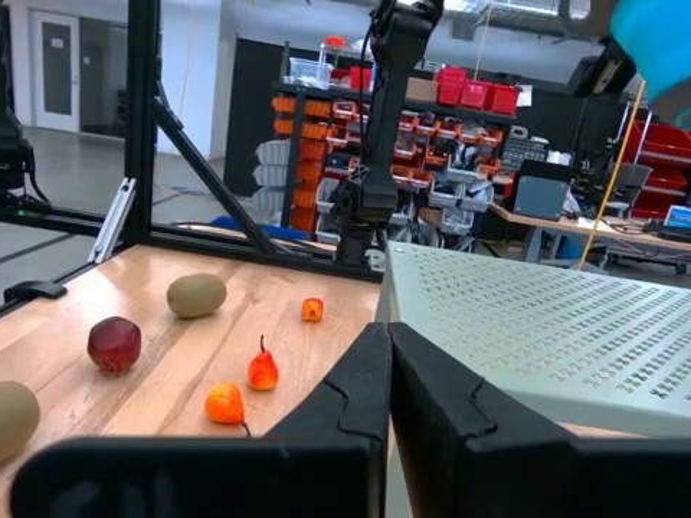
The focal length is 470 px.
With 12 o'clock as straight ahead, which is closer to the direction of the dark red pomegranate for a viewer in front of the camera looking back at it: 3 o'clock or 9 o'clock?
3 o'clock
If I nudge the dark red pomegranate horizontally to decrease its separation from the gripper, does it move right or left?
right
